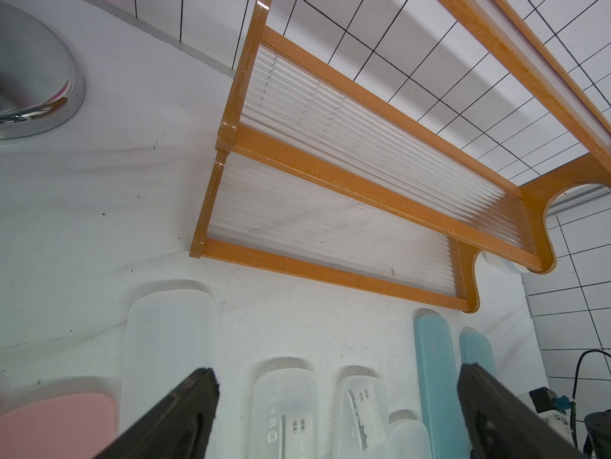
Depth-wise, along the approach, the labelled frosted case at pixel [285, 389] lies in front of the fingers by 4.9 inches.
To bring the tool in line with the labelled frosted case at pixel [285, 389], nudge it left.
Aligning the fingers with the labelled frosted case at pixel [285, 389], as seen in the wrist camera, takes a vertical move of 7.8 inches down.
